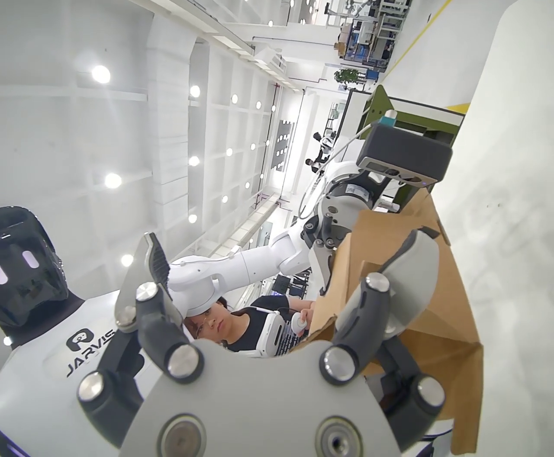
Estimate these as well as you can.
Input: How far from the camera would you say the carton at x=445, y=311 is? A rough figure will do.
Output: Somewhere near 5 inches.
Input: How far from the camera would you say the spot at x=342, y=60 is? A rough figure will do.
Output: Somewhere near 153 inches.
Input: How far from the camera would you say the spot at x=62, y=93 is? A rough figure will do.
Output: Somewhere near 96 inches.
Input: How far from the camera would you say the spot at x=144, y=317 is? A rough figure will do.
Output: Somewhere near 3 inches.
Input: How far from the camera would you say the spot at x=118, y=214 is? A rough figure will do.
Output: Somewhere near 139 inches.
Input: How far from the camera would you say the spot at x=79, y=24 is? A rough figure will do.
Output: Somewhere near 93 inches.
